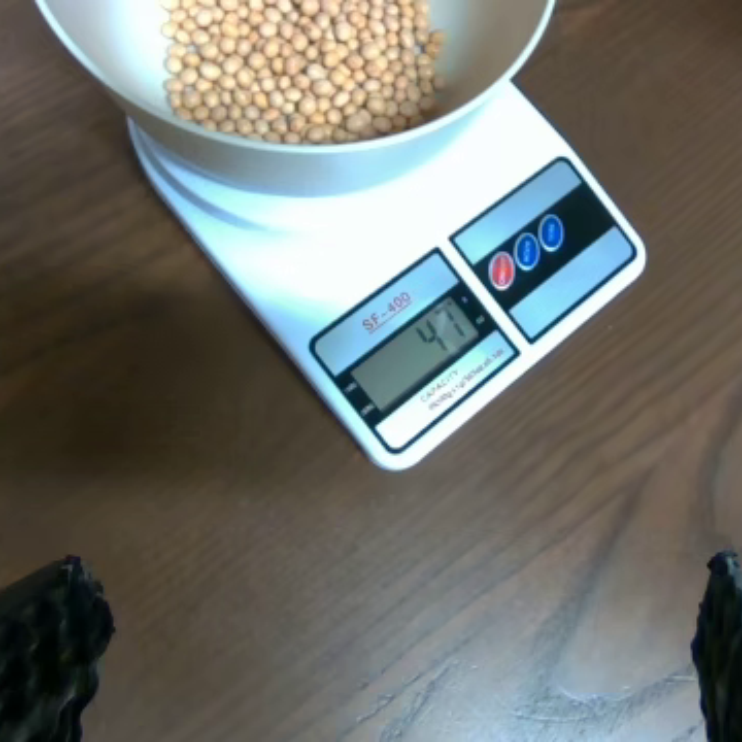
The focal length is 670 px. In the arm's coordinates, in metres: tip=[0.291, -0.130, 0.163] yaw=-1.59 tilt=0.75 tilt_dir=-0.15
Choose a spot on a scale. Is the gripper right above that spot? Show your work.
Scale: at (423, 289)
Where the gripper would land: (350, 580)
Error right in the image: about 0.025 m
Error up in the image: about 0.113 m
Image right, in the arm's axes = (cos(yaw), sin(yaw)) = (cos(-1.59), sin(-1.59)) = (-0.019, -1.000)
Image up, in the arm's axes = (-sin(yaw), cos(yaw)) = (1.000, -0.019)
Move = error right * image right + error up * image up = 0.025 * (-0.019, -1.000) + 0.113 * (1.000, -0.019) = (0.113, -0.027) m
New position = tip + move = (0.291, -0.130) + (0.113, -0.027) = (0.404, -0.157) m
Length of the move = sqrt(0.113^2 + (-0.027)^2) = 0.116 m
Lined up (within 0.02 m)? 0.116 >= 0.02, so no
